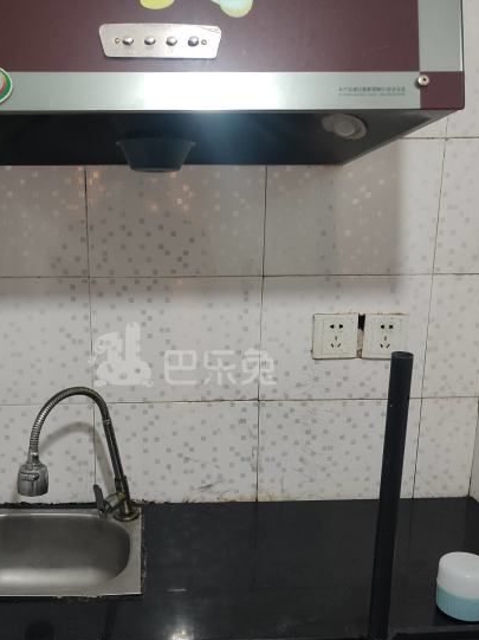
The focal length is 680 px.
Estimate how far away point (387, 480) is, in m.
0.851
